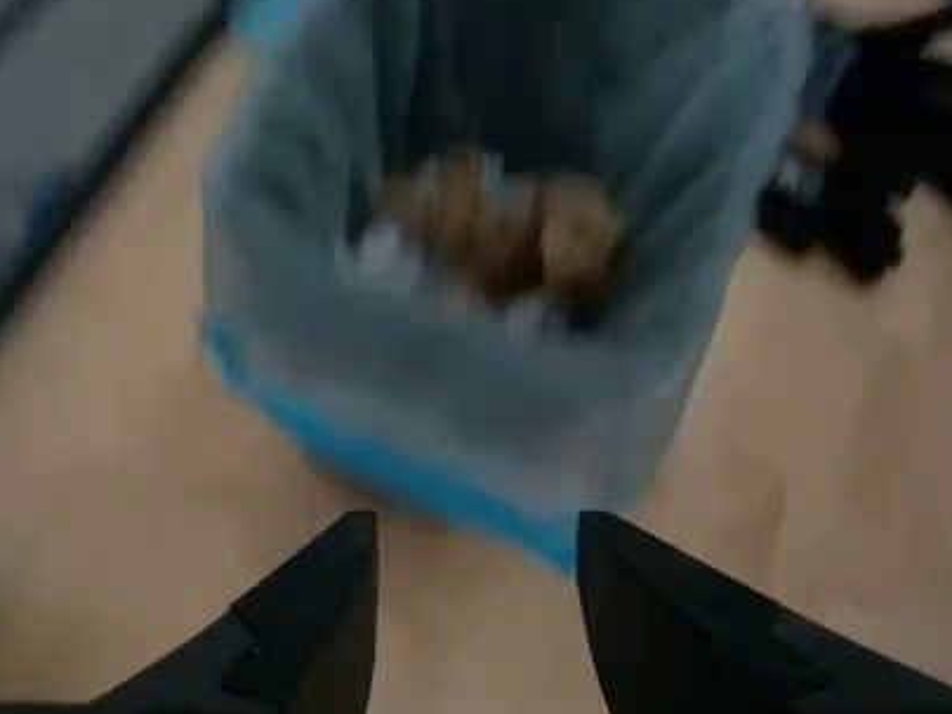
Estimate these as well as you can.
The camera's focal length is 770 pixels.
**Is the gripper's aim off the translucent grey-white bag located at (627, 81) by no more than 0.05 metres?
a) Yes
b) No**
b

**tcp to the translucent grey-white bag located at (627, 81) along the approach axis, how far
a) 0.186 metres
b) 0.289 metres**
b

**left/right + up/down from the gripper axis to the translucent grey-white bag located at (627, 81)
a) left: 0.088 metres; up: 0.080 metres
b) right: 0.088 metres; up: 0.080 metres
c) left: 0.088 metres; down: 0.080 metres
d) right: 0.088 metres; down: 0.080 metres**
b

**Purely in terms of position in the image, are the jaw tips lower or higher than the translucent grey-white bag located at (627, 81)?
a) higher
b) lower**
b

